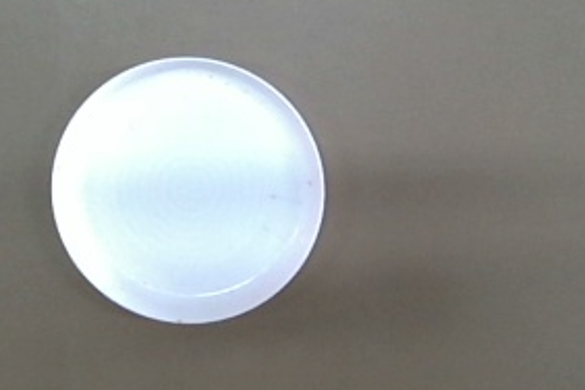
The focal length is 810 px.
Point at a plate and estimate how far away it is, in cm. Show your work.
Pixel: (185, 177)
Edges: (52, 190), (322, 190)
Apparent size = 322 - 52 = 270 px
Physical size ≈ 18.5 cm
Depth = focal length · physical size / apparent size = 810 · 18.5 / 270 = 55.5 cm
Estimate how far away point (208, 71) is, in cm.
54.6
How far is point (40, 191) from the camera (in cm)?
56.4
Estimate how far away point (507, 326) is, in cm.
59.3
